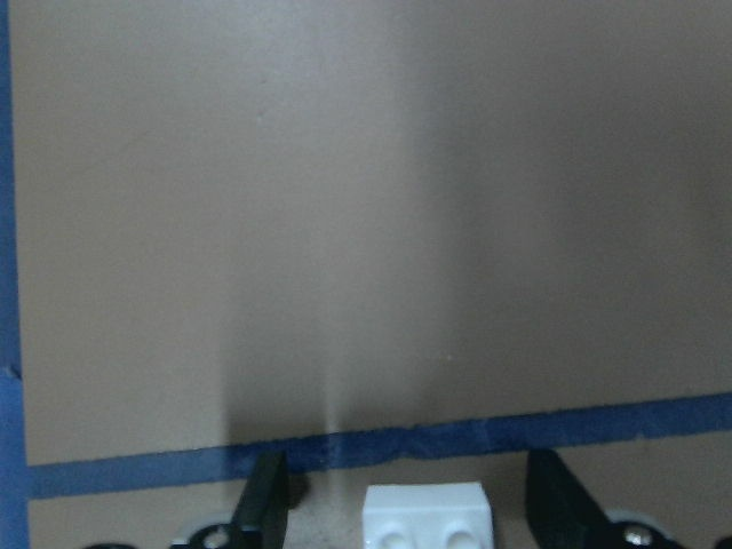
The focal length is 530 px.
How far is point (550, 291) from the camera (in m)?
0.160
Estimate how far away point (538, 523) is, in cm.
13.9
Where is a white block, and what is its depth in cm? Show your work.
Pixel: (420, 515)
Endpoints: (363, 515), (491, 515)
Size in pixels = 491 − 363 = 128 px
Real size ≈ 3.3 cm
Distance from the camera = focal length × real size ÷ size in pixels = 530 × 3.3 ÷ 128 = 13.7 cm
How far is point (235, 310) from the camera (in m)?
0.167
